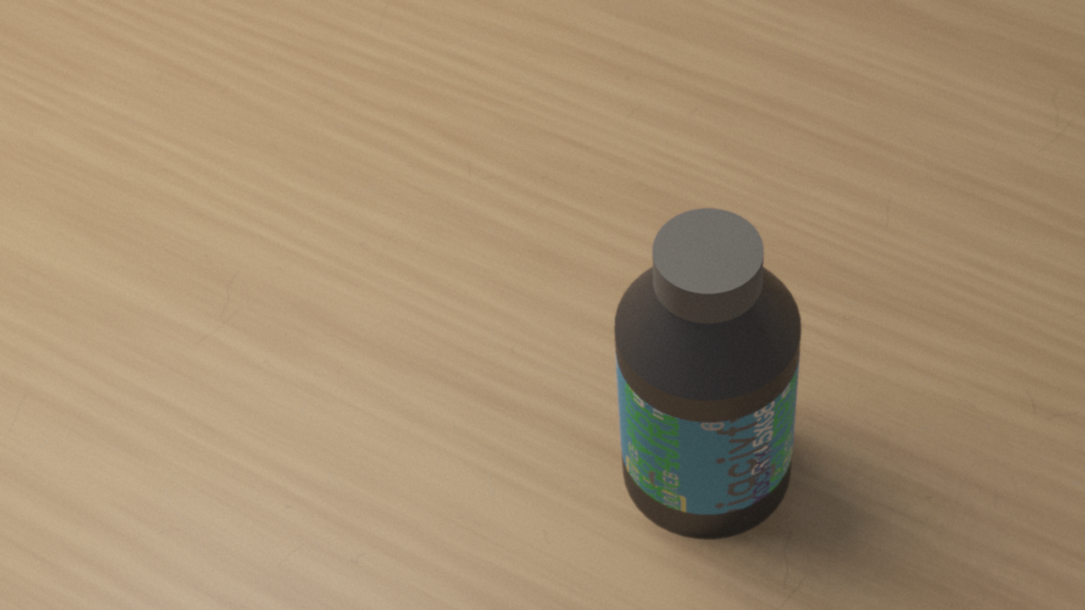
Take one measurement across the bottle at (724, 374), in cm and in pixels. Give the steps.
Physical size ≈ 5.1 cm
Edges: (616, 374), (798, 374)
Size in the image = 798 − 616 = 182 px
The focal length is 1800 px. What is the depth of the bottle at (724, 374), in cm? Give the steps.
Distance = focal length × physical size ÷ size in the image = 1800 × 5.1 ÷ 182 = 50.4 cm
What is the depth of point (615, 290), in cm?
61.5
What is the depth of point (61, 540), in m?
0.57
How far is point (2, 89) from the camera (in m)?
0.70
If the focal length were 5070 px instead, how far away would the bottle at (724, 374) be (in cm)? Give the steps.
Distance = focal length × physical size ÷ size in the image = 5070 × 5.1 ÷ 182 = 142.1 cm
